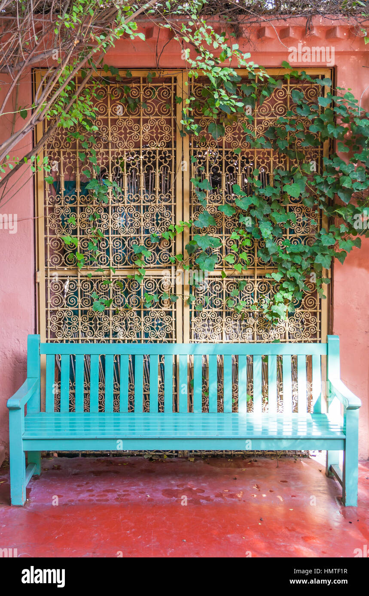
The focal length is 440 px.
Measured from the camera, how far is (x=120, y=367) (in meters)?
3.69

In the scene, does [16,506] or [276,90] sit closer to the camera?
[16,506]

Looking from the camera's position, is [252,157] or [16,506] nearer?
[16,506]

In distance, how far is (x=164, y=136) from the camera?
12.7 ft

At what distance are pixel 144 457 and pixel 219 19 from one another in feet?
12.6

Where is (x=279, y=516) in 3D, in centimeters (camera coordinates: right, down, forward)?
(65, 150, 303)

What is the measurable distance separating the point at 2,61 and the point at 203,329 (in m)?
2.78

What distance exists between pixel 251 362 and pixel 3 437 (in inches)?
91.5

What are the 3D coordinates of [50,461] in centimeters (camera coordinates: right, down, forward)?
(-118, 144, 389)

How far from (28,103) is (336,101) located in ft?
8.64

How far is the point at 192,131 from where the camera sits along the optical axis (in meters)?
3.87

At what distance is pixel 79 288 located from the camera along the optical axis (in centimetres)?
394

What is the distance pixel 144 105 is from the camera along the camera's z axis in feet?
12.6

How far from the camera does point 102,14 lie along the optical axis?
325cm

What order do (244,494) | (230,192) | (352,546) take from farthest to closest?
1. (230,192)
2. (244,494)
3. (352,546)

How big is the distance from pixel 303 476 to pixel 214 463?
75 cm

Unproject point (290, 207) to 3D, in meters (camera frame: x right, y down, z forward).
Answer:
(0.94, -0.80, 3.91)

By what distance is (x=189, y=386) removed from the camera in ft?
13.1

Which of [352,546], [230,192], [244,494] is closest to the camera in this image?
[352,546]

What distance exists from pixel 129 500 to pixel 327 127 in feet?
11.0

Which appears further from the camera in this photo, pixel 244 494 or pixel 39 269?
pixel 39 269

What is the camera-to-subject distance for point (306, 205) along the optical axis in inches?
152
